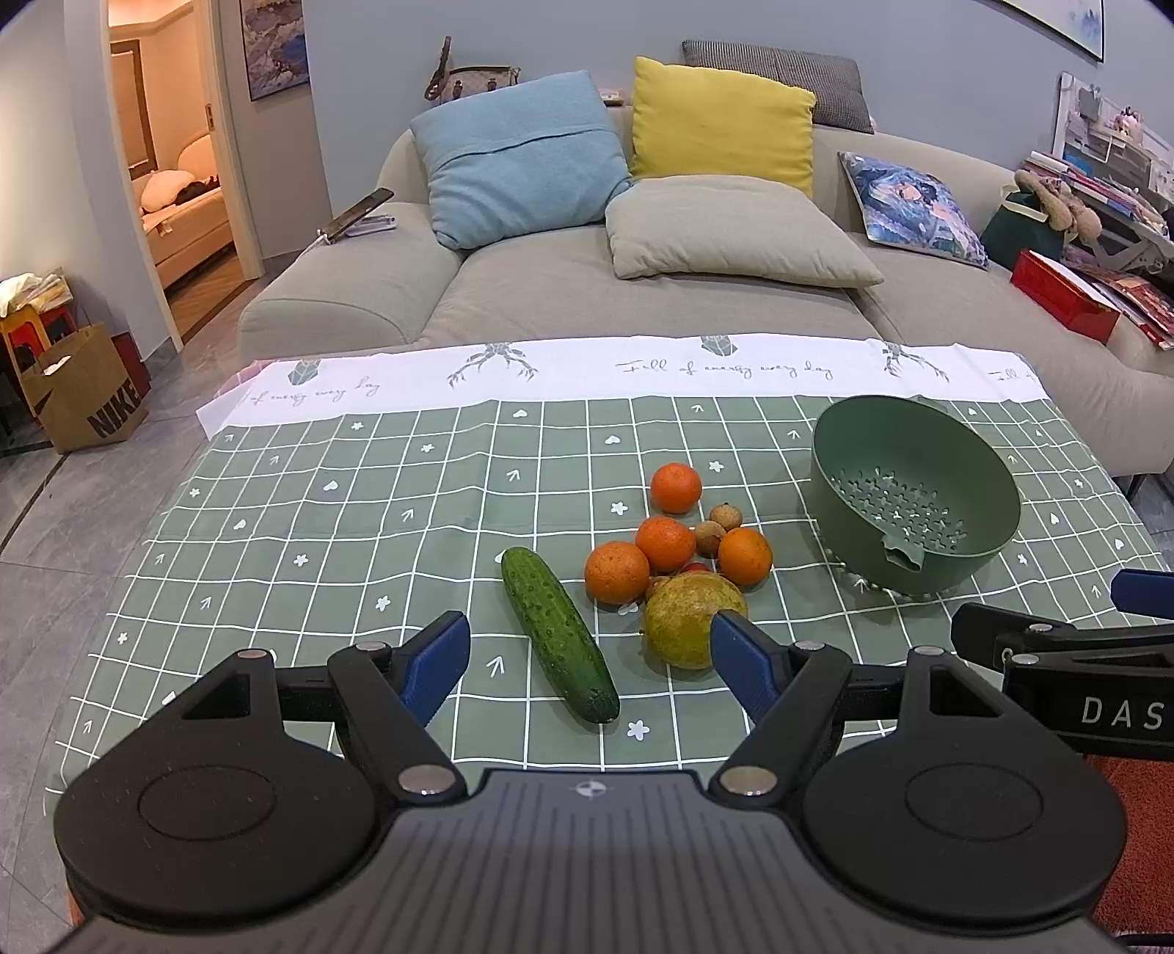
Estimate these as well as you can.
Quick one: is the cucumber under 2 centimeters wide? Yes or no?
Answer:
no
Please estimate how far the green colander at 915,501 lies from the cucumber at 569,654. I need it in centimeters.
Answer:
35.7
